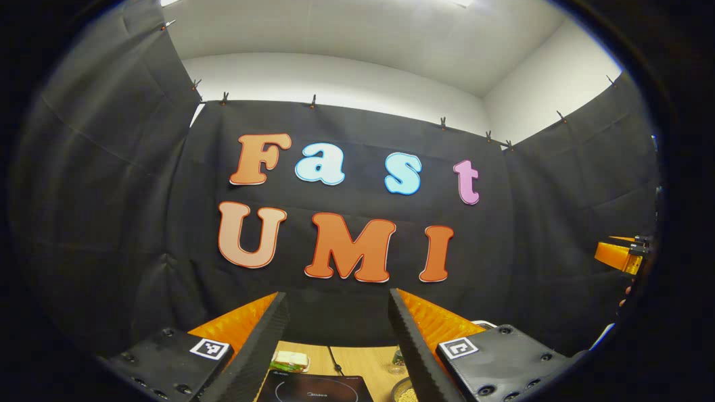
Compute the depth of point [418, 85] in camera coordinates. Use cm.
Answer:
255.2 centimetres
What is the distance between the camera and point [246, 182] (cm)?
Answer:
100.1 centimetres
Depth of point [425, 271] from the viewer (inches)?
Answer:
38.2 inches
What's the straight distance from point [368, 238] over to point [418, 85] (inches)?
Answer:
106.0 inches
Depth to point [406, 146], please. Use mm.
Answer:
1262 millimetres
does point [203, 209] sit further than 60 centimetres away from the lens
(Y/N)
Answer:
Y
